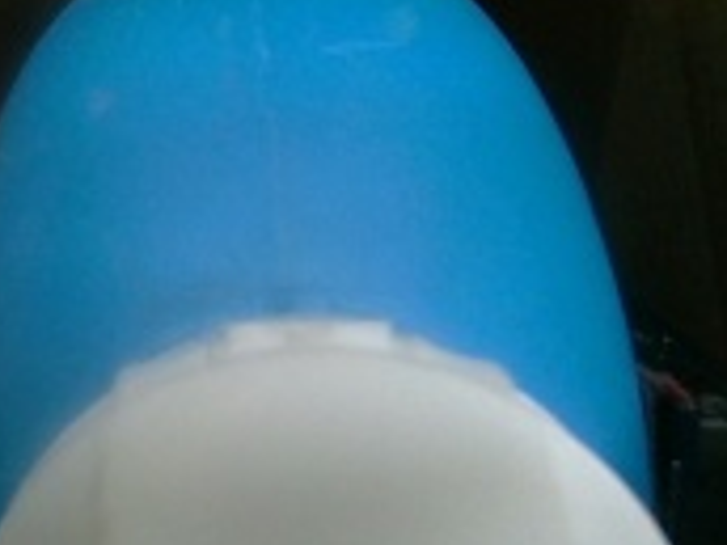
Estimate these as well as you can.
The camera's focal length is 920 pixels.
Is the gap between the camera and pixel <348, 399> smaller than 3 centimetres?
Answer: Nope
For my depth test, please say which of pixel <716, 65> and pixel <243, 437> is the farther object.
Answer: pixel <716, 65>
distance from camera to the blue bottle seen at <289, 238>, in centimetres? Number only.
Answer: 7.1
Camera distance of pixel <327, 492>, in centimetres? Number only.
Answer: 5.9
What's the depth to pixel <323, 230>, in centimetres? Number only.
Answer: 7.2
